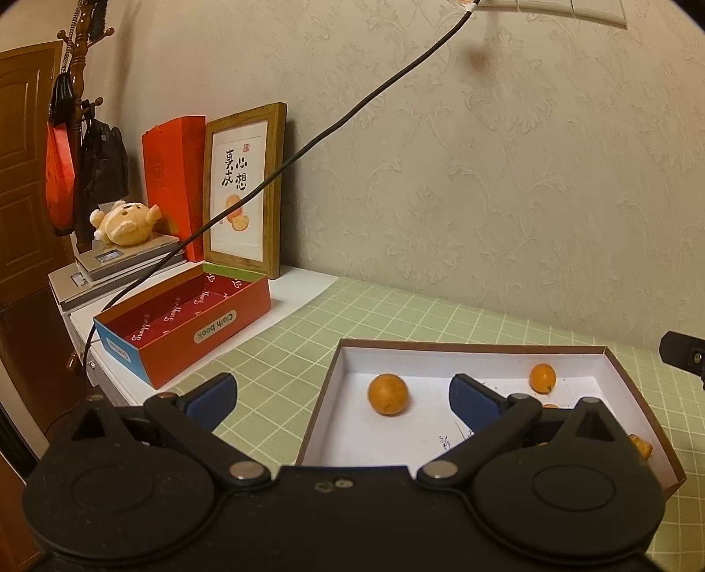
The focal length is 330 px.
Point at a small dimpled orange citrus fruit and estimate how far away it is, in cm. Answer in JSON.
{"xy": [387, 394], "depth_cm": 29.6}
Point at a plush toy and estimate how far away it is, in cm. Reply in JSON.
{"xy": [128, 223], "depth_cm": 65.2}
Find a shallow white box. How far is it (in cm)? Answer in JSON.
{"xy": [346, 434], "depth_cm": 28.8}
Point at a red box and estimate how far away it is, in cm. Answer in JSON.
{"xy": [172, 148], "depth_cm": 65.4}
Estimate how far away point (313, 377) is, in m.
0.36
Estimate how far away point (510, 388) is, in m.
0.32
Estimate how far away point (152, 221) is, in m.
0.73
